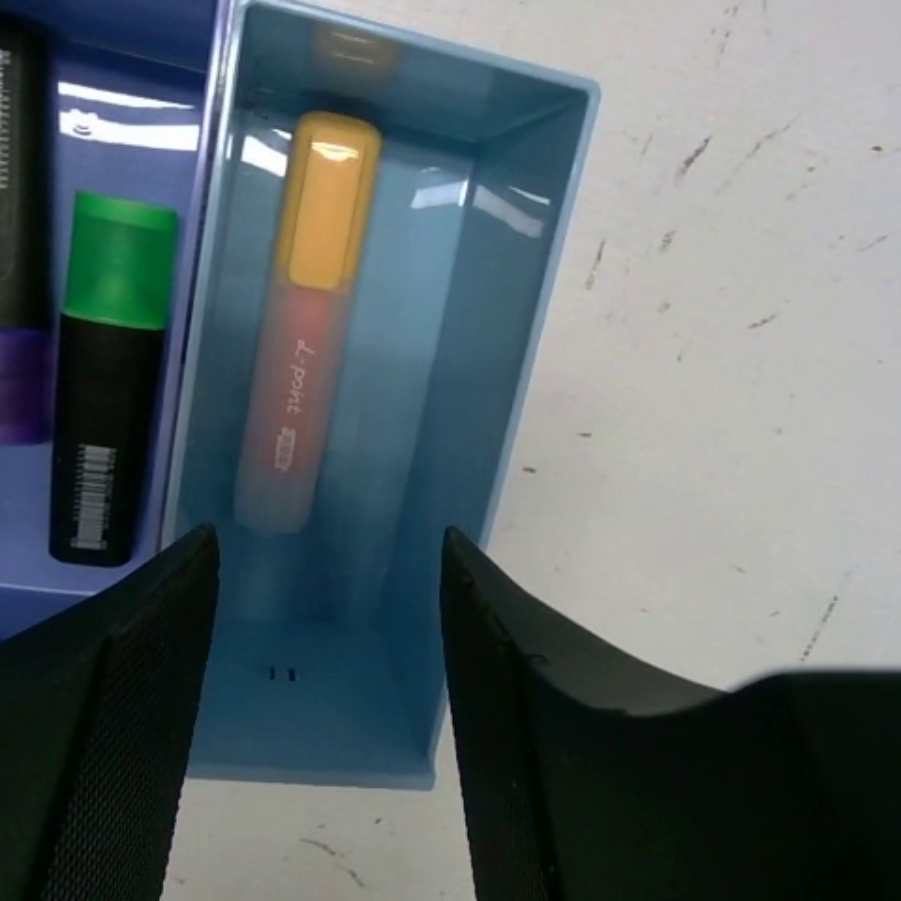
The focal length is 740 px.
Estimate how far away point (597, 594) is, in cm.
26.4
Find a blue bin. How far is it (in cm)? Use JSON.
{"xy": [323, 693], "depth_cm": 20.8}
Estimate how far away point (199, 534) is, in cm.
14.1
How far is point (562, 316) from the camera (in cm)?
23.4
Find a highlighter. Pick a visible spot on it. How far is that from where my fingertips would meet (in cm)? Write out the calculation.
Where the fingertips would meet: at (327, 543), depth ≈ 14.9 cm
Highlighter: at (335, 149), depth ≈ 19.0 cm
Forward = object depth - fingertip depth = 19.0 - 14.9 = 4.1 cm
Right of the fingertips ≈ 0.0 cm
Down from the fingertips ≈ -9.8 cm
Straight-line distance = √(forward² + right² + down²) = √(4.1² + 0.0² + (-9.8)²) = 10.6 cm
